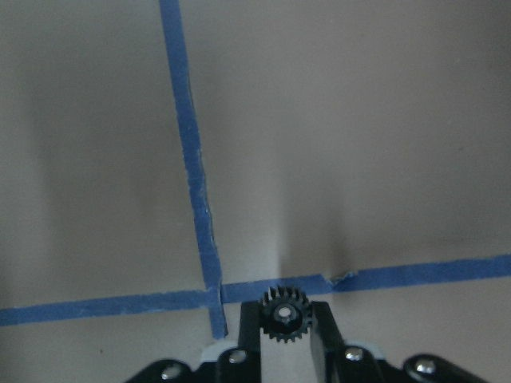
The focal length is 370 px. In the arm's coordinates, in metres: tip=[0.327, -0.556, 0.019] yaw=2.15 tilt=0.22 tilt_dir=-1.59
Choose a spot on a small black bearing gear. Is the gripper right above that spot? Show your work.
Small black bearing gear: pixel (286, 317)
Spot straight below the gripper: (284, 325)
Offset right in the image: about 0.002 m
Offset up in the image: about 0.006 m
Image right, in the arm's axes = (cos(yaw), sin(yaw)) = (cos(2.15), sin(2.15)) = (-0.547, 0.837)
Image up, in the arm's axes = (-sin(yaw), cos(yaw)) = (-0.837, -0.547)
Move = offset right * image right + offset up * image up = 0.002 * (-0.547, 0.837) + 0.006 * (-0.837, -0.547) = (-0.006, -0.002) m
Goal = tip + move = (0.327, -0.556) + (-0.006, -0.002) = (0.321, -0.558) m
Length of the move = sqrt((-0.006)^2 + (-0.002)^2) = 0.006 m
Lined up (within 0.02 m)? 0.006 < 0.02, so yes
